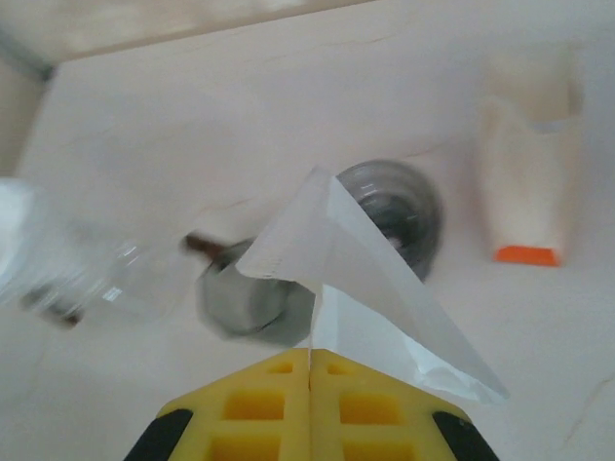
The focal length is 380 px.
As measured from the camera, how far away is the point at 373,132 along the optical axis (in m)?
0.43

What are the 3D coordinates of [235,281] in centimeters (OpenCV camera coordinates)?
(-6.5, 4.6, 34.6)

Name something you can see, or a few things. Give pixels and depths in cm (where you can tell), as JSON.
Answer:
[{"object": "smoky grey dripper", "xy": [410, 207], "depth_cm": 33.2}, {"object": "white paper coffee filter", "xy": [372, 280]}]

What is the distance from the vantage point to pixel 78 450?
0.43 metres

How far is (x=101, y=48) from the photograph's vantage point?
675 mm

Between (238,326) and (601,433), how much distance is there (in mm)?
289

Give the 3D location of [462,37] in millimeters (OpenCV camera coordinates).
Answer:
(177, -220, 434)

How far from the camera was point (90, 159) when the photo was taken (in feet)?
1.94

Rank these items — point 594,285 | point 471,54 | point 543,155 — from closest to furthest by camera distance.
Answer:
point 543,155, point 594,285, point 471,54

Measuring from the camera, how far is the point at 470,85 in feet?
1.35

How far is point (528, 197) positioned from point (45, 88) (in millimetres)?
869

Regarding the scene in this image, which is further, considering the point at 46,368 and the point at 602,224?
the point at 46,368

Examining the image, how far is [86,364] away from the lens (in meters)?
0.47

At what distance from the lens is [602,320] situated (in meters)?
0.31

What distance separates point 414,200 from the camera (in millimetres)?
323

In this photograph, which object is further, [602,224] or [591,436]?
[602,224]

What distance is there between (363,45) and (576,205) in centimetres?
30.4

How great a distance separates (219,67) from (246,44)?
5.1cm
